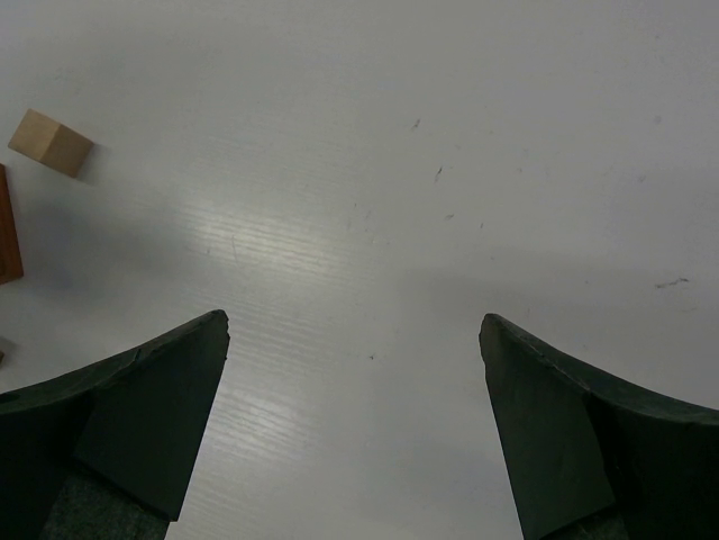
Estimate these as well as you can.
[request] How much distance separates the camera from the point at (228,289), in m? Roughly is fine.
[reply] Around 0.29 m
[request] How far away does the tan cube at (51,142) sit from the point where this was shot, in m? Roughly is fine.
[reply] Around 0.29 m
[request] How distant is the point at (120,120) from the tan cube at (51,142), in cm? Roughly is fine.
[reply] Around 5 cm
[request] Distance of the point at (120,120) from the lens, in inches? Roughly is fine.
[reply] Around 12 in
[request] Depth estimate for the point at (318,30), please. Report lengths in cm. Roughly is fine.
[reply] Around 30 cm
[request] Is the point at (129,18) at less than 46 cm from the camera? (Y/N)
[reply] Y
